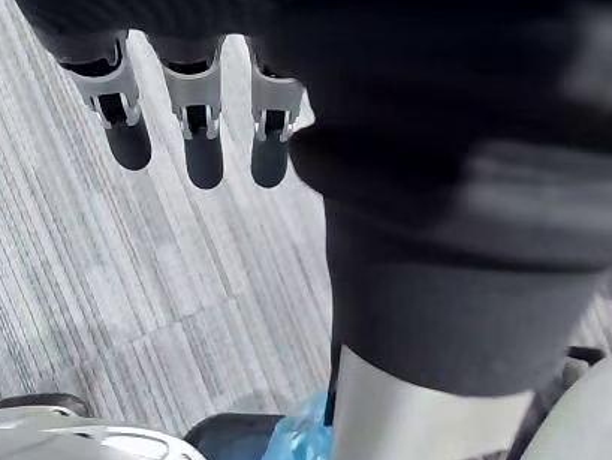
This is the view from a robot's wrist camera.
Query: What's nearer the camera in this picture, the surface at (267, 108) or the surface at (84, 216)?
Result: The surface at (267, 108) is the nearer one.
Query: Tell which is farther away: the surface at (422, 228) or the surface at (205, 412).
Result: The surface at (205, 412) is further.
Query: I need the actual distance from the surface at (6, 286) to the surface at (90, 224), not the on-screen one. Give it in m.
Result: Looks like 0.113 m.
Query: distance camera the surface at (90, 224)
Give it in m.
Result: Roughly 0.548 m from the viewpoint.
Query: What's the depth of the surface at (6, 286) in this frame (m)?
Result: Around 0.489 m.
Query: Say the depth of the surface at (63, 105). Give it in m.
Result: Around 0.560 m.
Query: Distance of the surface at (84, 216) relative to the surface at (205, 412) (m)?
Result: About 0.291 m, straight-line.
